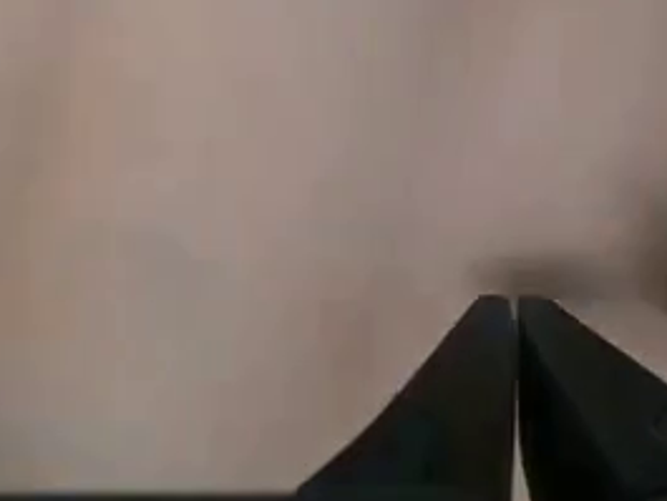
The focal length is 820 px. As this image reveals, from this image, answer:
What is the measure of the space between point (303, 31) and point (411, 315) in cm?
8.7

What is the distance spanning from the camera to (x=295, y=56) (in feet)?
0.77

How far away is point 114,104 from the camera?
9.68 inches

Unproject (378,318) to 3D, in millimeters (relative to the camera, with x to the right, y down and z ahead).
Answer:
(13, 19, 227)

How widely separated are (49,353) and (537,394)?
0.19 m

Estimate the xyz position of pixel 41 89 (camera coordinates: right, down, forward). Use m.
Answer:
(-0.085, -0.048, 0.251)

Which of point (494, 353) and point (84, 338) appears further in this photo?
point (84, 338)

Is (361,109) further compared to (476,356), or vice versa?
(361,109)

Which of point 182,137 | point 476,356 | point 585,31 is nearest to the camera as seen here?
point 476,356

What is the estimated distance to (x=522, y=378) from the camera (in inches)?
3.41

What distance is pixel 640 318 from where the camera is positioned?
0.21m

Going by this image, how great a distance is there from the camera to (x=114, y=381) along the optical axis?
0.24 meters

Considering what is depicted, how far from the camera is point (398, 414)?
0.07m

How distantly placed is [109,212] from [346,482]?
19.6 cm

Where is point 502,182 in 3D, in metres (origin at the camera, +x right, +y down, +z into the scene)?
(0.047, -0.019, 0.221)

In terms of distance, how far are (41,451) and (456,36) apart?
166 millimetres

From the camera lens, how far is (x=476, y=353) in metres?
0.09

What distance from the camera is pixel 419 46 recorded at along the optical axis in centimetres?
22.7

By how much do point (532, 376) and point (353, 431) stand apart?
147 millimetres

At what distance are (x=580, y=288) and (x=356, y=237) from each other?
0.06 metres

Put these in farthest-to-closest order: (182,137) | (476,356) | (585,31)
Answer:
(182,137) → (585,31) → (476,356)

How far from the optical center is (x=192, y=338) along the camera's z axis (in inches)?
9.39
